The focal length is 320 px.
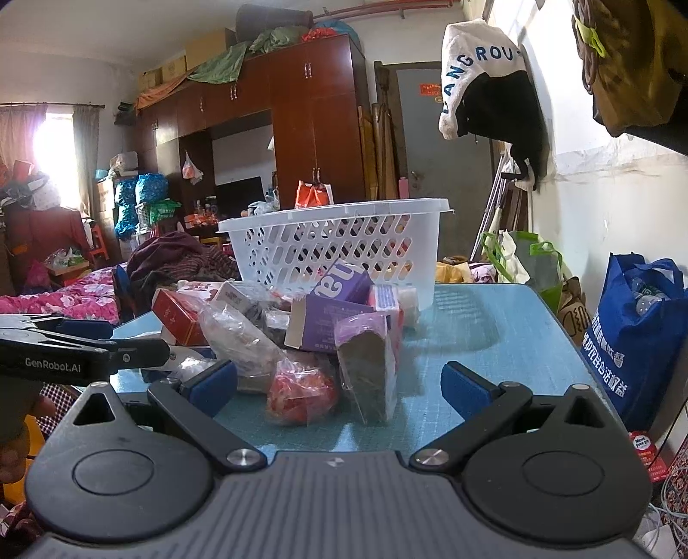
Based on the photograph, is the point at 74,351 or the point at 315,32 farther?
the point at 315,32

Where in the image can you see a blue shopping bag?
(640, 339)

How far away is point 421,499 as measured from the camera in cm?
4.6

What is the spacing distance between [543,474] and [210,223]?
3400mm

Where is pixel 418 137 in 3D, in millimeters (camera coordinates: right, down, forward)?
(695, -1323, 2576)

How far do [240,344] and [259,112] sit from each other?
2975 mm

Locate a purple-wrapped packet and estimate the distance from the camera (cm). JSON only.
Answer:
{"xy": [369, 369], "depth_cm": 17.7}

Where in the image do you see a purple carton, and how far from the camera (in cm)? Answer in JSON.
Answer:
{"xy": [348, 282], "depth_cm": 29.4}

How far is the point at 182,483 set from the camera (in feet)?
0.15

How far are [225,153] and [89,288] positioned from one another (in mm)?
2374

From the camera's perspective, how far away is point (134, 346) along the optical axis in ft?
0.56

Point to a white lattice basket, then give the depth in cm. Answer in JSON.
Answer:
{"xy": [339, 242], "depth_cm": 35.4}

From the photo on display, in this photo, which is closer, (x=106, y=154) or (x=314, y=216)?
(x=314, y=216)

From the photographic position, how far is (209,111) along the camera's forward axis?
8.921ft

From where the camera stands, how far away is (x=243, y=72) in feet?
8.17

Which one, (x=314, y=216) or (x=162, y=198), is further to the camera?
(x=162, y=198)

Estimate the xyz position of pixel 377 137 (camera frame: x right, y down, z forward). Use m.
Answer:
(0.335, -1.348, 2.675)

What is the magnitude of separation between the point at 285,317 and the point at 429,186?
272.1 centimetres

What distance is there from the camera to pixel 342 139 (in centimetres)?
246.0

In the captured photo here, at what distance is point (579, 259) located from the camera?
0.88 meters

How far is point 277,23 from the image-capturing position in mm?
2303
